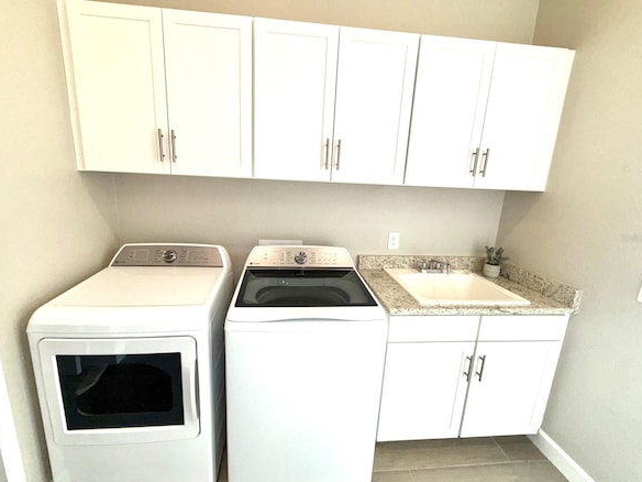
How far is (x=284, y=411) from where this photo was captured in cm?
126

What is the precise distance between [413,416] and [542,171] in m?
1.55

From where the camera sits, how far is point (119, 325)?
1070 millimetres

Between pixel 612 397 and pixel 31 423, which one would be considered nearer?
pixel 31 423

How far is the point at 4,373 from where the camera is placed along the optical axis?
3.46 feet

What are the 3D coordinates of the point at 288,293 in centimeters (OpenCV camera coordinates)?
(-16, 26, 145)

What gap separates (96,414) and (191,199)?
3.80 ft

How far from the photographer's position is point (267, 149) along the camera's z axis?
1.49m

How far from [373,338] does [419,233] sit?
1.03 metres

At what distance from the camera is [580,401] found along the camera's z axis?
1.57m

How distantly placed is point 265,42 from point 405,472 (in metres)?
2.30

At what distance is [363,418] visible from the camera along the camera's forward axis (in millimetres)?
1342

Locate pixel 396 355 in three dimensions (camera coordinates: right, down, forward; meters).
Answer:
(0.37, 0.57, 1.49)

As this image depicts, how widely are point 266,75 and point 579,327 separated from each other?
205cm

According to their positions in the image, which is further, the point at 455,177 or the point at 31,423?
the point at 455,177

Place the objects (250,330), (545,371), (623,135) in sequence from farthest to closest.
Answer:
(545,371) → (623,135) → (250,330)

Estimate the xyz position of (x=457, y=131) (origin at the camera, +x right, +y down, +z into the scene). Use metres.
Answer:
(0.74, -0.59, 1.61)

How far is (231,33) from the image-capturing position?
4.39ft

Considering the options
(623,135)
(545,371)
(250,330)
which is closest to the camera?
(250,330)

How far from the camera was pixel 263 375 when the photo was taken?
1210mm

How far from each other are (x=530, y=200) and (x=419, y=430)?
1502 mm

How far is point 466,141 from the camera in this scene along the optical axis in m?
1.63

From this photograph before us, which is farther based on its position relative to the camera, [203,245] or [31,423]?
[203,245]
